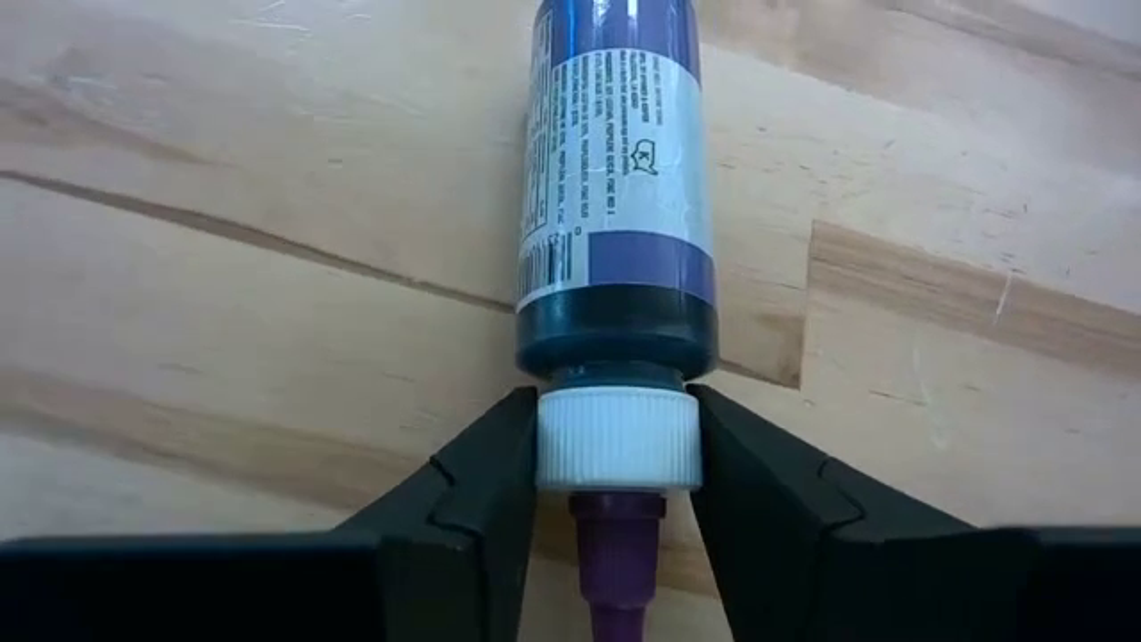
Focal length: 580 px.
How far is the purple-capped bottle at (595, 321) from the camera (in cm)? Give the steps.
Actual size: about 3.1 cm
Endpoints: (517, 321), (715, 321)
Size in the image = 715 - 517 = 198 px
Depth = focal length * actual size / size in the image = 580 * 3.1 / 198 = 9.1 cm
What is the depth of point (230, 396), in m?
0.104
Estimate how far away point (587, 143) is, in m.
0.093
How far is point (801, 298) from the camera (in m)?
0.132
